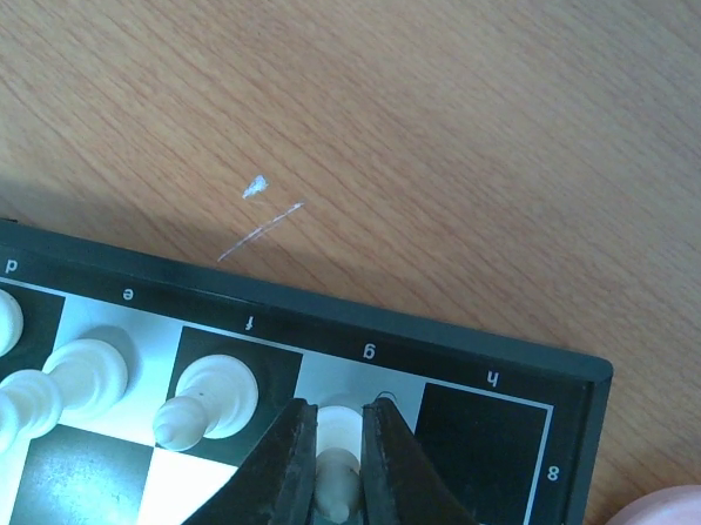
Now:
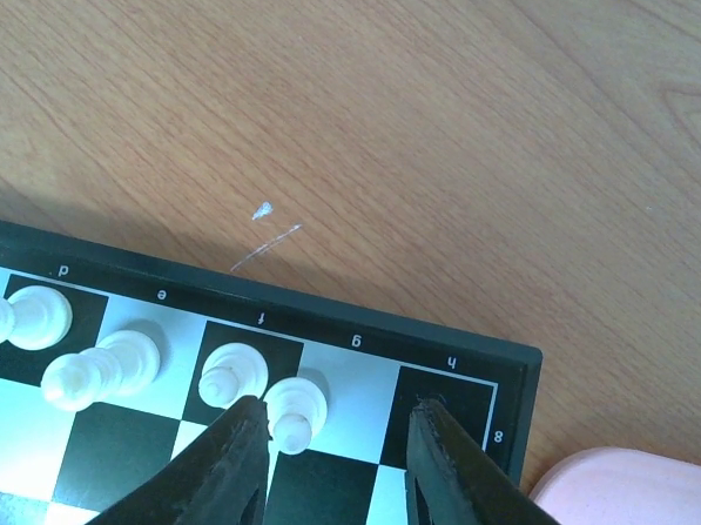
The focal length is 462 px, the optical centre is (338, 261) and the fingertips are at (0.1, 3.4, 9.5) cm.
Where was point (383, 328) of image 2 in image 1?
[404, 335]
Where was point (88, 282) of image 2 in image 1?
[41, 280]
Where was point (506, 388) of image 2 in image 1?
[564, 411]
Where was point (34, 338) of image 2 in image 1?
out of view
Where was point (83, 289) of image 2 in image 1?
[36, 288]
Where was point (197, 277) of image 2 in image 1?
[171, 273]
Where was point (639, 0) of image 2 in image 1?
out of view
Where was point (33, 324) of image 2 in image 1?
out of view
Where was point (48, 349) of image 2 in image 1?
out of view
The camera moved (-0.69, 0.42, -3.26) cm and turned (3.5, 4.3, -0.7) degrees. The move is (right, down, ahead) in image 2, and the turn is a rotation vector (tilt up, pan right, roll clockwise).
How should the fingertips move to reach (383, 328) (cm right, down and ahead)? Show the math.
Same point in image 1: (404, 335)
Lens distortion: small
With the camera's turn undone = (404, 335) rotated by (-3.5, -4.3, 0.7) degrees = (368, 364)
Disparity in y = 364 - 328 = 36 px
Pixels from centre = 364 - 261 = 103 px
Depth = (focal length * move down - pixels from centre * move ahead) / disparity = (462 * 0.42 - 103 * (-3.26)) / 36 = (194.04 - (-335.78)) / 36 = 529.82 / 36 = 14.7 cm
Right of the camera = (x - centre x) * depth / focal length = (383 - 338) * 14.7 / 462 = 1.4 cm
Down from the camera = (y - centre y) * depth / focal length = (328 - 261) * 14.7 / 462 = 2.1 cm
From the fingertips = (right, down, depth) - fingertips = (1.4, 2.1, 14.7) - (0.1, 3.4, 9.5) = (1.3, -1.3, 5.2) cm
Would the fingertips close on that exact spot? no
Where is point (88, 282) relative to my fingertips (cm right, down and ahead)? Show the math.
Same point in image 1: (41, 280)
Lens distortion: small
With the camera's turn undone = (41, 280) rotated by (-3.5, -4.3, 0.7) degrees = (-12, 306)
Disparity in x = -12 - 88 = -100 px
Pixels from centre = -12 - 338 = -350 px
Depth = (focal length * move right - pixels from centre * move ahead) / disparity = (462 * (-0.69) - (-350) * (-3.26)) / (-100) = (-318.78 - 1141) / (-100) = -1459.78 / (-100) = 14.6 cm
Right of the camera = (x - centre x) * depth / focal length = (88 - 338) * 14.6 / 462 = -7.9 cm
Down from the camera = (y - centre y) * depth / focal length = (282 - 261) * 14.6 / 462 = 0.7 cm
From the fingertips = (right, down, depth) - fingertips = (-7.9, 0.7, 14.6) - (0.1, 3.4, 9.5) = (-8.0, -2.7, 5.1) cm
Would the fingertips close on that exact spot? no
